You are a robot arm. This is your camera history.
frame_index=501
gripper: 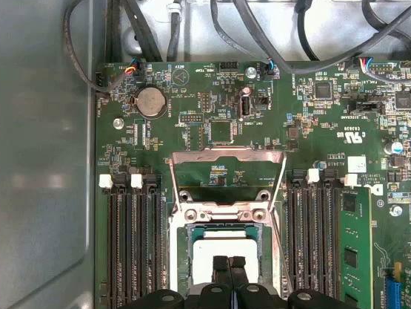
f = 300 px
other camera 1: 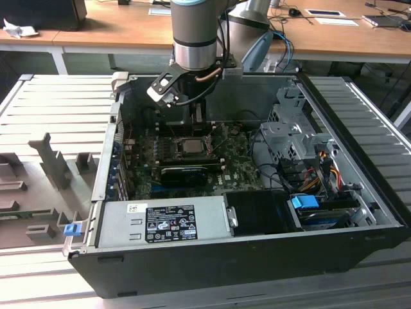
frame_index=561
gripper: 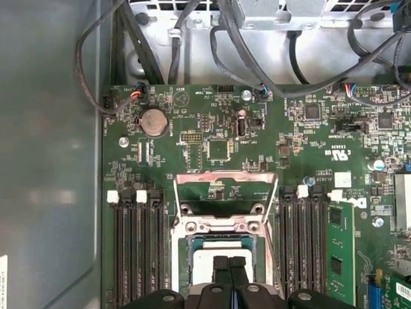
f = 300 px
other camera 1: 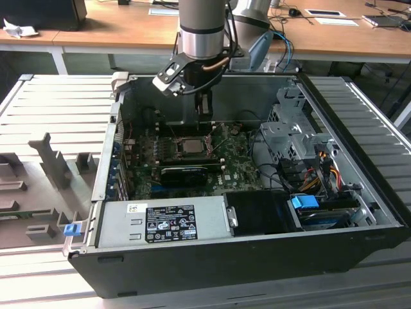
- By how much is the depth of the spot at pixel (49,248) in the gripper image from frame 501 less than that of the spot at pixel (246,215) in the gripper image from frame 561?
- 5.5 centimetres
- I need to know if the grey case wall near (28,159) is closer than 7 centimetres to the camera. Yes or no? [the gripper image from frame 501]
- no
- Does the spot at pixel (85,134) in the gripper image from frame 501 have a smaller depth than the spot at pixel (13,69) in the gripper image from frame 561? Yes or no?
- no
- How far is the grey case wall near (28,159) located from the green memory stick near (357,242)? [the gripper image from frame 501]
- 18.8 centimetres
